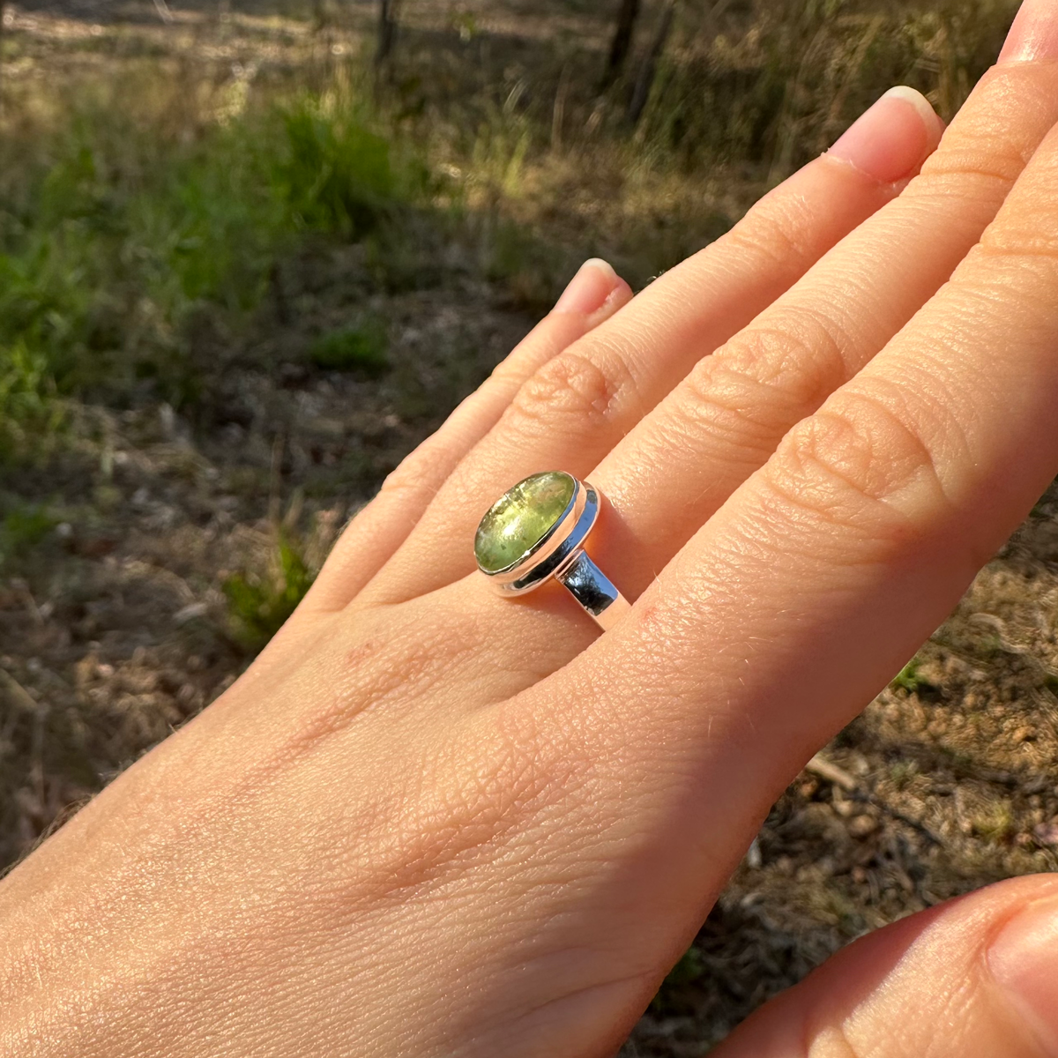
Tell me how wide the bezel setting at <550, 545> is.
0.9 cm
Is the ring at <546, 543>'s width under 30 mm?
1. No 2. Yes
2
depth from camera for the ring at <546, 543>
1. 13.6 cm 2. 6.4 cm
1
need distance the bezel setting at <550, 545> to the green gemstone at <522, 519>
0.4 cm
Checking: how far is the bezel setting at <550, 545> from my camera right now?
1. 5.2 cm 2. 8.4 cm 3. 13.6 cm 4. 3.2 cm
3
